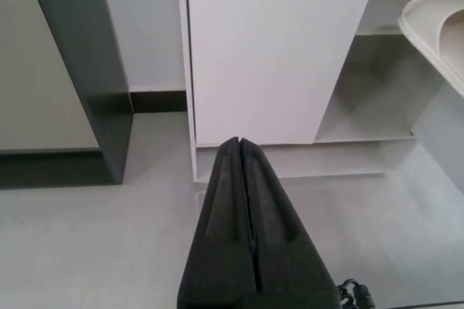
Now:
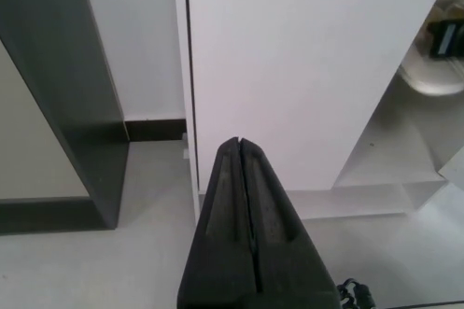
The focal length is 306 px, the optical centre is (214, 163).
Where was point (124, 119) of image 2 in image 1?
[129, 89]
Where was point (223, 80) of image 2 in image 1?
[216, 34]
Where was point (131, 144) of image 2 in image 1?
[135, 115]
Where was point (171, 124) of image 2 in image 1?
[172, 96]
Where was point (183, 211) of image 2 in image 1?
[182, 171]
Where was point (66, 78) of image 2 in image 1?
[83, 39]
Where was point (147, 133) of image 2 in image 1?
[150, 105]
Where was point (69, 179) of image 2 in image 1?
[83, 130]
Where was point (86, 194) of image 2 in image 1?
[97, 147]
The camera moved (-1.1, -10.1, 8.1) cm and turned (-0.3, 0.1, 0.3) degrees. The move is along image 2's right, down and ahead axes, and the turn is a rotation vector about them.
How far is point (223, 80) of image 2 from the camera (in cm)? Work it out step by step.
Same point in image 1: (216, 34)
Lens distortion: small
Corrected for the turn = (216, 34) rotated by (0.3, -0.1, -0.3) degrees = (215, 32)
Parallax in y = 32 − 80 = -48 px
Pixels from centre = 32 − 163 = -131 px
Depth = (focal length × move down − pixels from centre × move ahead) ÷ parallax = (306 × (-10.1) − (-131) × 8.1) ÷ (-48) = (-3090.6 − (-1061.1)) ÷ (-48) = -2029.5 ÷ (-48) = 42.3 cm
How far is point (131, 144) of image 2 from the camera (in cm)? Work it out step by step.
Same point in image 1: (135, 115)
Lens distortion: small
Corrected for the turn = (135, 115) rotated by (0.3, -0.1, -0.3) degrees = (134, 114)
Parallax in y = 114 − 144 = -30 px
Pixels from centre = 114 − 163 = -49 px
Depth = (focal length × move down − pixels from centre × move ahead) ÷ parallax = (306 × (-10.1) − (-49) × 8.1) ÷ (-30) = (-3090.6 − (-396.9)) ÷ (-30) = -2693.7 ÷ (-30) = 89.8 cm
